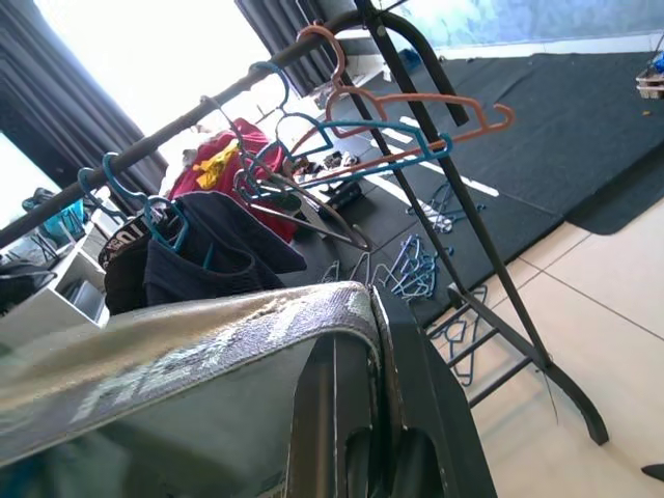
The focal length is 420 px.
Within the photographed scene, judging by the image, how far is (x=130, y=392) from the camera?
0.298ft

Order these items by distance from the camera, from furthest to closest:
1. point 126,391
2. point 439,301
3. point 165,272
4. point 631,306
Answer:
point 439,301
point 631,306
point 165,272
point 126,391

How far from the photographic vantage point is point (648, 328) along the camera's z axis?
0.87m

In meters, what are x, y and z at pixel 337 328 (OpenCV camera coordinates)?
(0.001, 0.017, 0.083)

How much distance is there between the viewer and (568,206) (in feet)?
3.88

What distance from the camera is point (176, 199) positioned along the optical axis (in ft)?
1.69

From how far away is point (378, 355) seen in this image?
8.1 cm

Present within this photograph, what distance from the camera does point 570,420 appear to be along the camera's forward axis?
84.4 cm

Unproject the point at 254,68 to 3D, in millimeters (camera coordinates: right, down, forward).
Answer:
(-90, -202, 488)

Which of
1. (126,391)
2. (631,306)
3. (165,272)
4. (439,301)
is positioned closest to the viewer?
(126,391)

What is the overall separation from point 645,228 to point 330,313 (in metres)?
1.23

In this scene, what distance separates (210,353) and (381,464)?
0.142 feet

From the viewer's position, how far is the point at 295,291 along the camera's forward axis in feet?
0.34

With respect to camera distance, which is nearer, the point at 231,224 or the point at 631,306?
the point at 231,224

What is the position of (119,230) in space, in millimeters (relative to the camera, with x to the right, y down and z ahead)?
(-229, -11, 451)

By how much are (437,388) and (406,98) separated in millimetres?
460

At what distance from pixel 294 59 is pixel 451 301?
33.93 inches

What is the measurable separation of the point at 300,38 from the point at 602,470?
0.90m

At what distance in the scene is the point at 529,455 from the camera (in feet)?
2.75

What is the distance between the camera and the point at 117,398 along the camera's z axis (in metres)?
0.09

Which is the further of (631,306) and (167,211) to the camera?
(631,306)

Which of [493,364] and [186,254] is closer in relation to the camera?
[186,254]

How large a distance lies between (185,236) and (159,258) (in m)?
0.06
